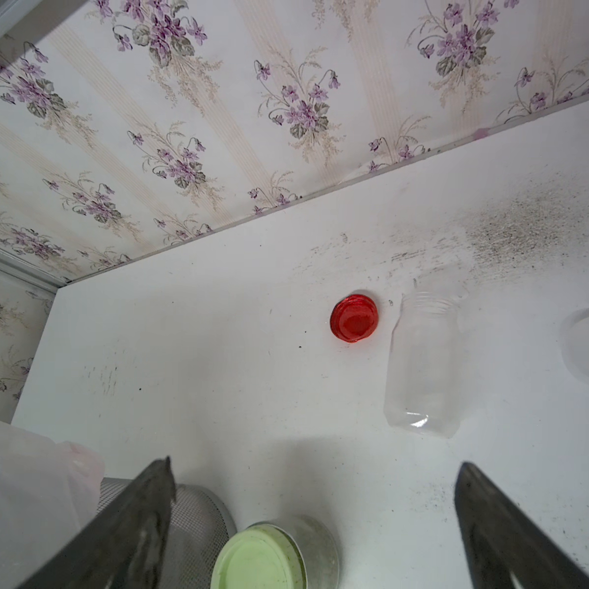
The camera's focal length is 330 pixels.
Hey, how wide's the red lid @ (355,318) in centimetres? Just the number. -> 6.6
which one closer to camera, the green-lidded jar @ (268,555) or the red lid @ (355,318)? -> green-lidded jar
